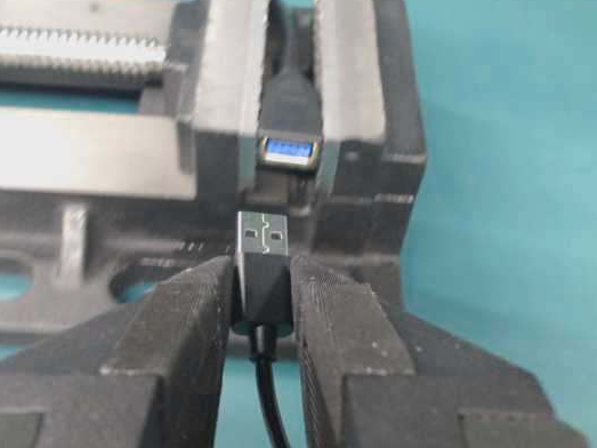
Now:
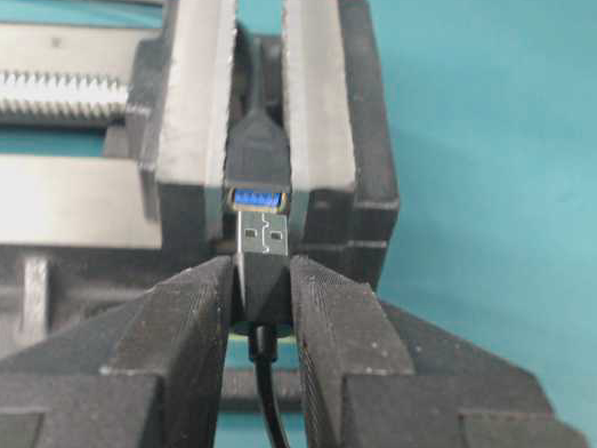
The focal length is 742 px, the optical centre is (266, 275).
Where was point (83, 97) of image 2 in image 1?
[122, 55]
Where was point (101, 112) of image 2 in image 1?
[138, 70]
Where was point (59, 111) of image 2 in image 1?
[99, 68]
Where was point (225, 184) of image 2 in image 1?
[259, 133]
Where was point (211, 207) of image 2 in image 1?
[245, 156]
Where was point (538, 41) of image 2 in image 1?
[566, 19]
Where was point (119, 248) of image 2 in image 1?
[154, 198]
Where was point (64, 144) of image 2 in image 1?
[100, 106]
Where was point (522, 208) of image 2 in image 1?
[546, 177]
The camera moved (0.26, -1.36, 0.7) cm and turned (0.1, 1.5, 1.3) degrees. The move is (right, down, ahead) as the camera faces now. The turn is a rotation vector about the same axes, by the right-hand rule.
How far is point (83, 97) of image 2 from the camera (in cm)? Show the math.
Match in image 1: (122, 55)
Lens distortion: small
With the camera's turn undone = (122, 55) rotated by (-0.1, -1.5, -1.3) degrees = (97, 59)
Disparity in y = 59 - 97 = -38 px
Pixels from centre = 59 - 275 = -216 px
Depth = (focal length × move down - pixels from centre × move ahead) / disparity = (742 × (-1.36) - (-216) × 0.7) / (-38) = (-1009.12 - (-151.2)) / (-38) = -857.92 / (-38) = 22.6 cm
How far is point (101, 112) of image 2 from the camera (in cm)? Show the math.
Match in image 1: (138, 70)
Lens distortion: small
With the camera's turn undone = (138, 70) rotated by (-0.1, -1.5, -1.3) degrees = (113, 74)
Disparity in y = 74 - 112 = -38 px
Pixels from centre = 74 - 275 = -201 px
Depth = (focal length × move down - pixels from centre × move ahead) / disparity = (742 × (-1.36) - (-201) × 0.7) / (-38) = (-1009.12 - (-140.7)) / (-38) = -868.42 / (-38) = 22.9 cm
